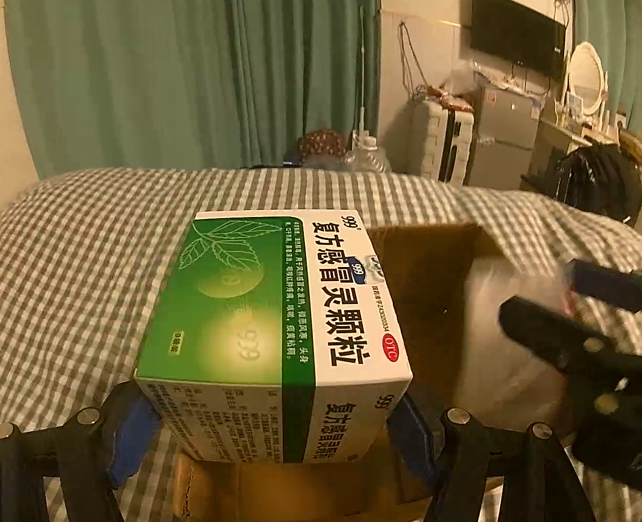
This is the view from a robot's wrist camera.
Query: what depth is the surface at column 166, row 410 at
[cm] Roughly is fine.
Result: 8 centimetres, roughly.
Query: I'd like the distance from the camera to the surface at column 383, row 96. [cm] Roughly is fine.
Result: The depth is 176 centimetres.
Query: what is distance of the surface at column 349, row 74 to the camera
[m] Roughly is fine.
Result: Looks like 1.75 metres.
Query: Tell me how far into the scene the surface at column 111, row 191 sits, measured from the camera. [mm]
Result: That's 419 millimetres.
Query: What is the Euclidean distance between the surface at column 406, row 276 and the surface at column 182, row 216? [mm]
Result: Best guess: 304 millimetres.
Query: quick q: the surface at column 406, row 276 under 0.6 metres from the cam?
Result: Yes
